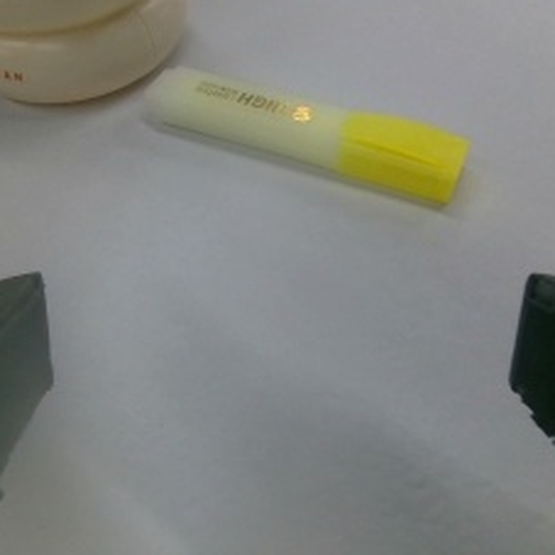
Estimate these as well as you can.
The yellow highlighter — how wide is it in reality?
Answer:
22 mm
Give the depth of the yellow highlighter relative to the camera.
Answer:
182 mm
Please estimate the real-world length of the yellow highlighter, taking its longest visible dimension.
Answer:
117 mm
